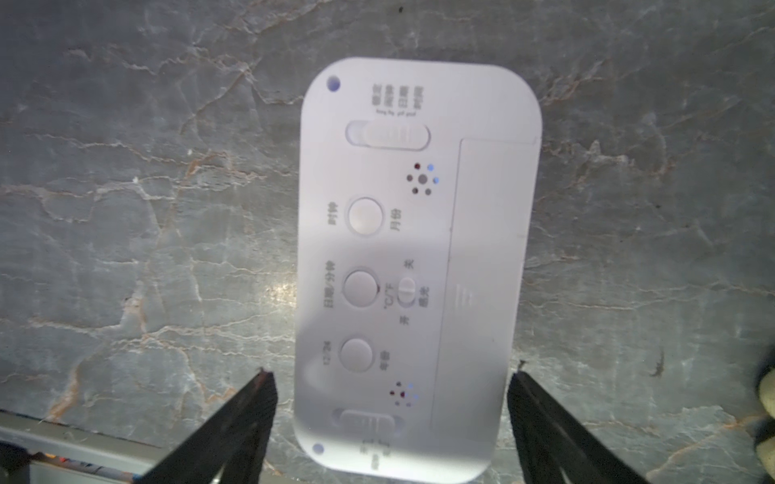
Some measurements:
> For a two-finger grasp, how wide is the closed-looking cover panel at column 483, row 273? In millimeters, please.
24
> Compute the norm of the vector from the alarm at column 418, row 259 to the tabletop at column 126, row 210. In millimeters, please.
162
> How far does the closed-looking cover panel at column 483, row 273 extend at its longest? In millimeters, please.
95
